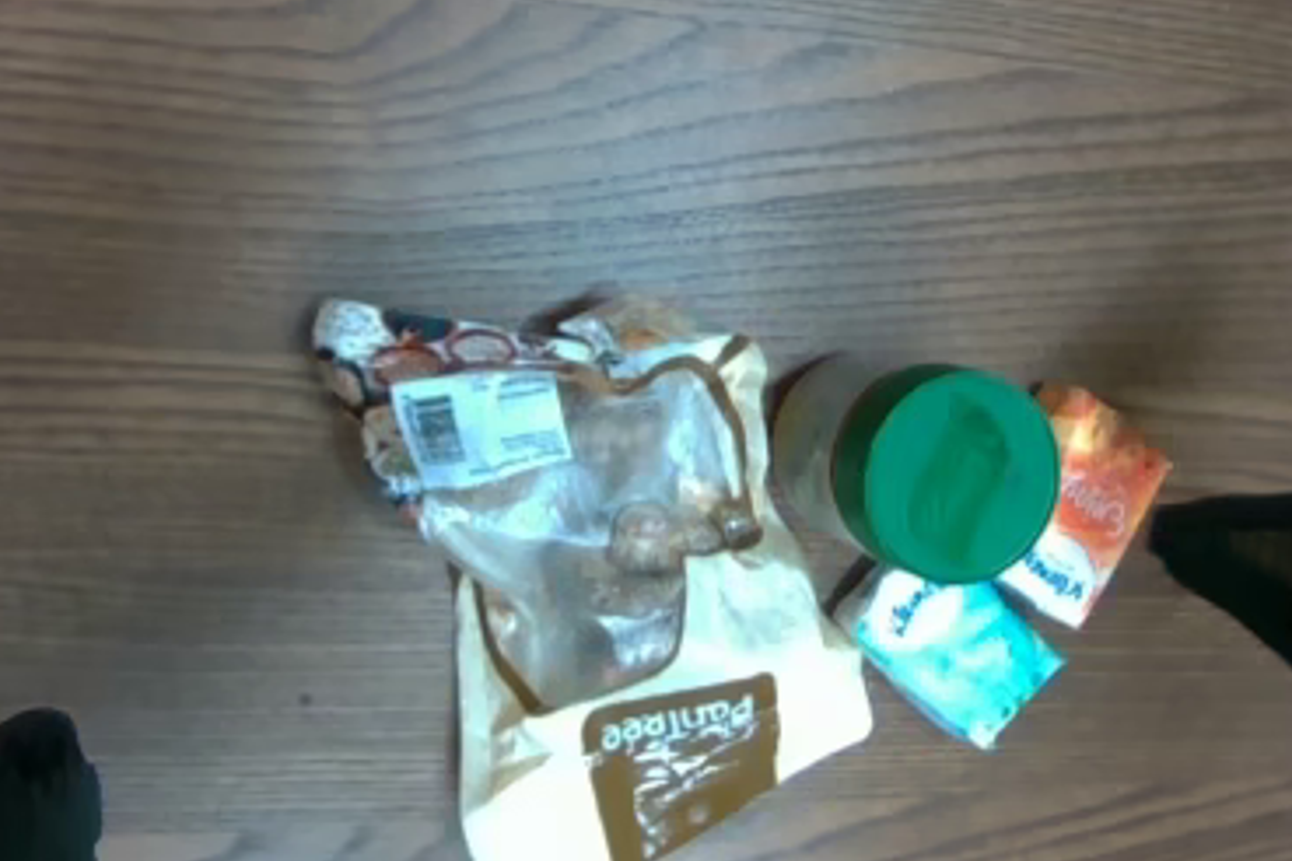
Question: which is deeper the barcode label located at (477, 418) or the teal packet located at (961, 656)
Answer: teal packet

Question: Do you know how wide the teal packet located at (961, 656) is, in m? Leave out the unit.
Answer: 0.049

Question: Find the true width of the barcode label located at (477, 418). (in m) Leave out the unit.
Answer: 0.048

